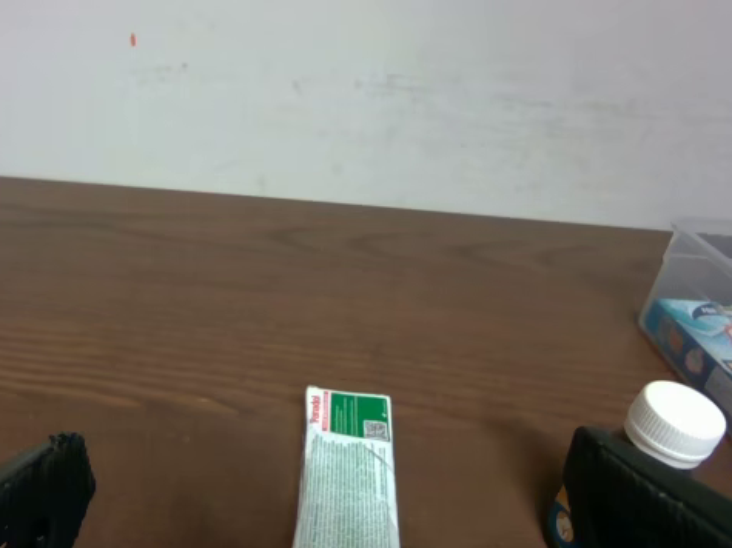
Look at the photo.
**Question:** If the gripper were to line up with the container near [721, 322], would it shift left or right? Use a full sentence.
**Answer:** The lateral correction needed for the container near [721, 322] is to the right.

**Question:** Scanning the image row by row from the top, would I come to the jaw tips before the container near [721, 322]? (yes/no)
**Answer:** No.

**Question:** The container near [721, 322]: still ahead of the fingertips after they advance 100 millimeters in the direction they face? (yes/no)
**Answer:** yes

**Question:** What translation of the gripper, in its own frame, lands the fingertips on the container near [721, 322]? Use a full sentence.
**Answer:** The TCP reaches the container near [721, 322] after a tool-frame translation of 291 millimeters to the right, 113 millimeters down and 236 millimeters forward.

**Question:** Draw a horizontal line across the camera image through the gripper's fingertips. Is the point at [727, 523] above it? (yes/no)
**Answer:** No.

